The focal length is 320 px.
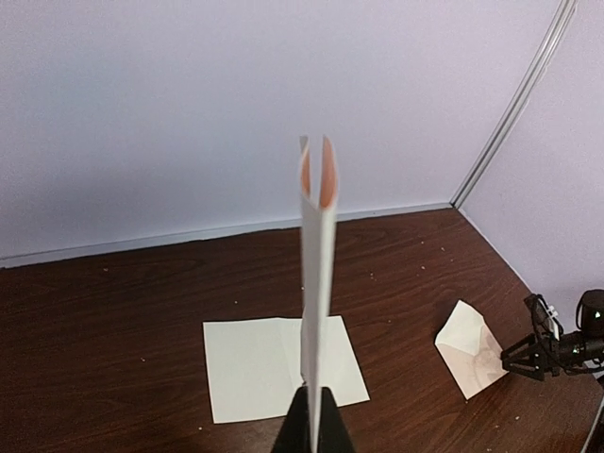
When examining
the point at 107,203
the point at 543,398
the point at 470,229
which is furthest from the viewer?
the point at 470,229

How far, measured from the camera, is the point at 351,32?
0.40m

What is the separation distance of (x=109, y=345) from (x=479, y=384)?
1.861 ft

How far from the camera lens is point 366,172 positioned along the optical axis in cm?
63.9

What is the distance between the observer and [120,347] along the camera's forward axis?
33.7 cm

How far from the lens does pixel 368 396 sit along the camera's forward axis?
0.39 metres

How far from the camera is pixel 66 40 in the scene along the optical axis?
0.775ft

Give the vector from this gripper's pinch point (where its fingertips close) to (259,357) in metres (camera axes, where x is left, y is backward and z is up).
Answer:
(0.068, -0.302, -0.106)

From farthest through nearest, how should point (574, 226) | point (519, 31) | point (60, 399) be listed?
point (574, 226)
point (519, 31)
point (60, 399)

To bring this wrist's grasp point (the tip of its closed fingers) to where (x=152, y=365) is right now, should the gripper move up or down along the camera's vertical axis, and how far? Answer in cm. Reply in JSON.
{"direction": "down", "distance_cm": 10.6}

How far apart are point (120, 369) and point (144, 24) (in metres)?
0.41

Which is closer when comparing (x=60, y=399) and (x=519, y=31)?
(x=60, y=399)

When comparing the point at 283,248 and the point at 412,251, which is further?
the point at 412,251

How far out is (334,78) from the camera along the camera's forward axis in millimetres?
451

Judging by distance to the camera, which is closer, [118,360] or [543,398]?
[118,360]

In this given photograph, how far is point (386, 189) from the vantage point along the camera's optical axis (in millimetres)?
718

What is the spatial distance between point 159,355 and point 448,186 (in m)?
0.83

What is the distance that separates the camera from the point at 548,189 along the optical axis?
2.240 ft

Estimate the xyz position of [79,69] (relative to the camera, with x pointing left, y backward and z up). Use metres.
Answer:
(0.268, -0.268, 0.194)

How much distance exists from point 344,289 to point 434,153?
0.42m

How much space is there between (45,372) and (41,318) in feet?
0.26

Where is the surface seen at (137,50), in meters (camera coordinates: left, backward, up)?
(0.203, -0.292, 0.218)

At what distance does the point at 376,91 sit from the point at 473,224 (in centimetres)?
59.6

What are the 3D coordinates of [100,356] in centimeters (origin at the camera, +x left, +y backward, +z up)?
(26.1, -31.8, -15.0)

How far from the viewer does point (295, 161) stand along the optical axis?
1.753 feet

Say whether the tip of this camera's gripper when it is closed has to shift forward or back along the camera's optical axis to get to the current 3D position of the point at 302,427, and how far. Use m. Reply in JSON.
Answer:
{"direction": "back", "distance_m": 0.024}

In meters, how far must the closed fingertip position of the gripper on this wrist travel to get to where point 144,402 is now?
0.32
